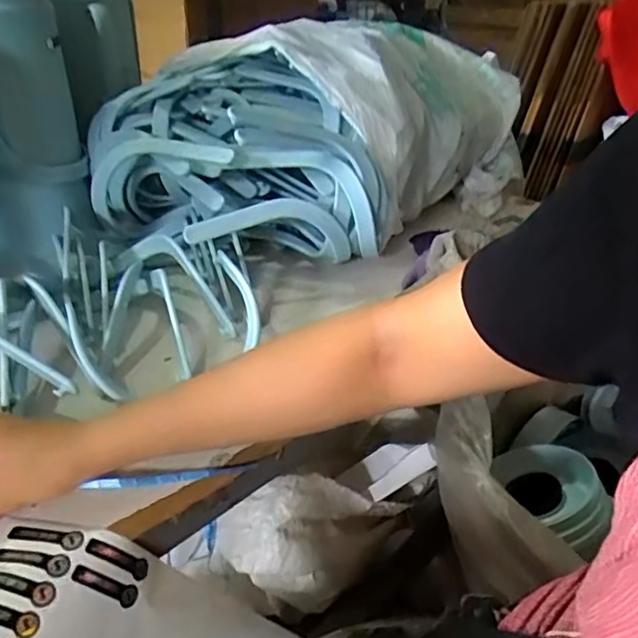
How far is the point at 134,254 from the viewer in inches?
27.42

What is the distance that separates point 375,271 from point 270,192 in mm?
173

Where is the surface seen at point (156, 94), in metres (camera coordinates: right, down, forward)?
(-0.210, -0.290, 0.756)

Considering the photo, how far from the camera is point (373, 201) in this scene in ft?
2.322

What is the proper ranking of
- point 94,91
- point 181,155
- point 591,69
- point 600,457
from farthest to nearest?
point 591,69 → point 94,91 → point 600,457 → point 181,155

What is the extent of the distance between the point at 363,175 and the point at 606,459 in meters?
0.573

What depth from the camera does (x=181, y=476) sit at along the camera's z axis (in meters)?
0.458

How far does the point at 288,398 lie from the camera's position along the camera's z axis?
42.5 cm

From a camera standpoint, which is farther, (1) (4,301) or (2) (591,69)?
(2) (591,69)

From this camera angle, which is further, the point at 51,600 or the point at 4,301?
the point at 4,301

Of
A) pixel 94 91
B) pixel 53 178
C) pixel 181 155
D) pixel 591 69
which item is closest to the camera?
pixel 181 155

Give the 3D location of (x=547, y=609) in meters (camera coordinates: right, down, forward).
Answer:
(0.153, 0.194, 0.390)

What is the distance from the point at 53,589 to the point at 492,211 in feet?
2.452

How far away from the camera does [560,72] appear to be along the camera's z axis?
150.7cm

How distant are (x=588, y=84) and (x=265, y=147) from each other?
3.952 ft

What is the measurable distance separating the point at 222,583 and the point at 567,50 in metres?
1.453

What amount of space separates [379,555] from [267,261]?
0.477 metres

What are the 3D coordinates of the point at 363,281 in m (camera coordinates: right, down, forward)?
(0.055, -0.047, 0.731)

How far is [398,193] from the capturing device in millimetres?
730

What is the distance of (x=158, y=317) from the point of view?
2.168 feet

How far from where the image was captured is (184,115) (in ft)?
2.566

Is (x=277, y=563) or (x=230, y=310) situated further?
(x=277, y=563)

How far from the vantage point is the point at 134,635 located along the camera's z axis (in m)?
0.422
